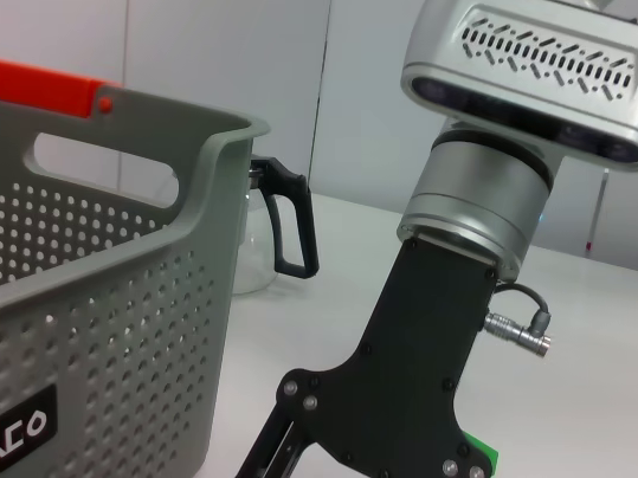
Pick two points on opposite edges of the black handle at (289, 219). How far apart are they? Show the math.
Real size ≈ 11.3 cm
Edges: (273, 158), (305, 278)
Size in the image = √((305 − 273)² + (278 − 158)²) = 124 px
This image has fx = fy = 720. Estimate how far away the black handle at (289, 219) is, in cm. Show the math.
Depth = focal length × real size ÷ size in the image = 720 × 11.3 ÷ 124 = 65.6 cm
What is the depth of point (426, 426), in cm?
27.6
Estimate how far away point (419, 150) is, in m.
0.98
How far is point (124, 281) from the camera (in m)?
0.28
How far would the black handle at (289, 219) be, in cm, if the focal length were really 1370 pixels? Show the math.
Depth = focal length × real size ÷ size in the image = 1370 × 11.3 ÷ 124 = 124.8 cm
